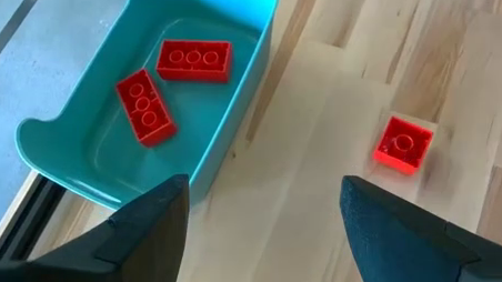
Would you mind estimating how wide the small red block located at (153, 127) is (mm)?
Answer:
32 mm
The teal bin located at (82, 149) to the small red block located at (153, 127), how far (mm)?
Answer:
69 mm
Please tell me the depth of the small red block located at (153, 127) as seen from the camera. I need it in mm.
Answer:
303 mm
